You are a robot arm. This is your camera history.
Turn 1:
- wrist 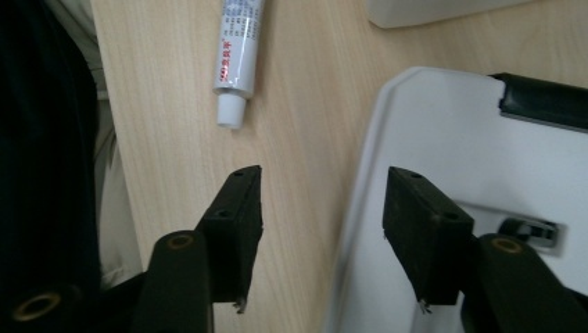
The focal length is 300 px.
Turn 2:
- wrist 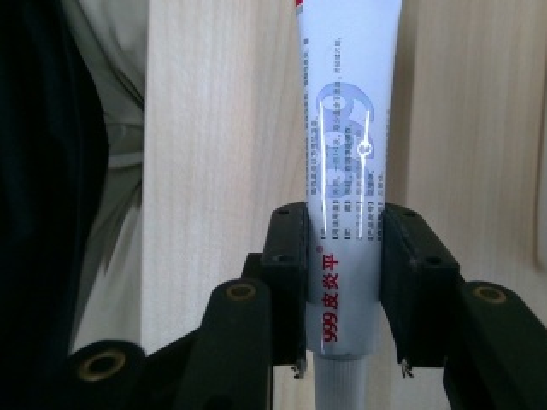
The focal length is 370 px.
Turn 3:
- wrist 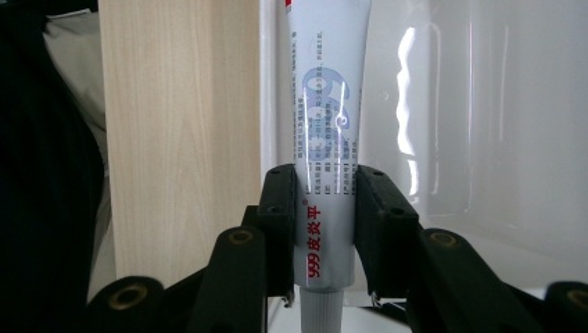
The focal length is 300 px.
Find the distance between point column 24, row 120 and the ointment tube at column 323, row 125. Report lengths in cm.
35.6
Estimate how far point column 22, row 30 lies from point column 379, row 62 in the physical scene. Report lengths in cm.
38.4
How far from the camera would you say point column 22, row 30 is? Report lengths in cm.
33.1
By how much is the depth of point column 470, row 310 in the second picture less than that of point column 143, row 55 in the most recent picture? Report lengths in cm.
19.8
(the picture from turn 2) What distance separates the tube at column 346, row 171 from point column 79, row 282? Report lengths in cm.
22.0
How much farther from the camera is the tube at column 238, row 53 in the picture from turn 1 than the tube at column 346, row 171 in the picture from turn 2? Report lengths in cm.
7.3
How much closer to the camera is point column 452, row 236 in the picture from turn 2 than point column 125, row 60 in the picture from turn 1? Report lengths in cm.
3.6
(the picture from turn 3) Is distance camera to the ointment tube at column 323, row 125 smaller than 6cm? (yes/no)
No.
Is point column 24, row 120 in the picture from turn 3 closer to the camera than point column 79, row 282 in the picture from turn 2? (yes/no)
No.
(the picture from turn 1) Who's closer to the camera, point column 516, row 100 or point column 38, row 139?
point column 516, row 100
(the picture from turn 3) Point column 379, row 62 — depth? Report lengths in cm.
26.0
